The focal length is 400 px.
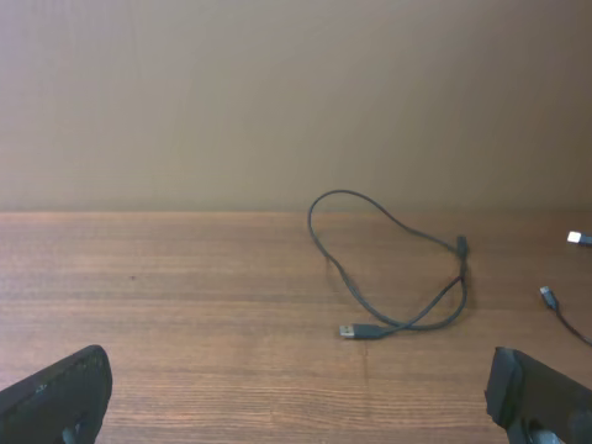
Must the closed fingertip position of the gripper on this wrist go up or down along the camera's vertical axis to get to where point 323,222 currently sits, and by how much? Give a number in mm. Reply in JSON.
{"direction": "up", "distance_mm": 34}

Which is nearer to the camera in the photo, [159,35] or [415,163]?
[159,35]

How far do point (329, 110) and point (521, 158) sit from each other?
0.305 meters

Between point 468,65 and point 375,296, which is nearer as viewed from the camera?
point 375,296

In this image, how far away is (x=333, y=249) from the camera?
52.1 centimetres

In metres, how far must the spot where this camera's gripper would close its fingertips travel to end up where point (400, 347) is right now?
0.293

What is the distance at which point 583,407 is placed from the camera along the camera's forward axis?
0.215 ft

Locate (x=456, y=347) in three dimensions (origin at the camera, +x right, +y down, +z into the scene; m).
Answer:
(0.147, 0.114, 0.360)

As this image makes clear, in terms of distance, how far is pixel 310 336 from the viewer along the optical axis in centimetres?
37.7

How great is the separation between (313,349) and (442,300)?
15.7 centimetres

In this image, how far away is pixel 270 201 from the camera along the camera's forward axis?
641mm

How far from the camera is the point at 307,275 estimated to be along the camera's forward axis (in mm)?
468

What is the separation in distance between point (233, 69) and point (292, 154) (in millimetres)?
146

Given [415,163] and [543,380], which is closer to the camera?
[543,380]

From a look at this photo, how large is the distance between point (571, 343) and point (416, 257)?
18.8cm

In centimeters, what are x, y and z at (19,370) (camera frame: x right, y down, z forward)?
(-23.5, 12.6, 34.3)

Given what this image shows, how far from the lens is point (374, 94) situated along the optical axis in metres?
0.568

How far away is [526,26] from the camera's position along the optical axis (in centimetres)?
52.5

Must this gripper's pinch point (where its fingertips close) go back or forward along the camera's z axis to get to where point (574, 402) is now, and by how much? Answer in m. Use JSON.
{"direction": "back", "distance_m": 0.027}

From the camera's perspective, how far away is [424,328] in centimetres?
38.1

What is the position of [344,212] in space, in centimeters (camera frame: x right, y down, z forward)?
(7.6, -1.4, 62.4)

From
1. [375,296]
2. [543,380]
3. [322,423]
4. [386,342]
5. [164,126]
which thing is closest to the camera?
[543,380]

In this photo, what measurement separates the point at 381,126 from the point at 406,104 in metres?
0.046

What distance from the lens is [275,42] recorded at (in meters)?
0.541

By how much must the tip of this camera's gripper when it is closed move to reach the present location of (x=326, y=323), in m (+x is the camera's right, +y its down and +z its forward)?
(0.028, 0.065, 0.298)

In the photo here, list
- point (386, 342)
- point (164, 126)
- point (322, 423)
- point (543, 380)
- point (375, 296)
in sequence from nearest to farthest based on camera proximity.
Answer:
1. point (543, 380)
2. point (322, 423)
3. point (386, 342)
4. point (375, 296)
5. point (164, 126)

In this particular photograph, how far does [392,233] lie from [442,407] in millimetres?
290
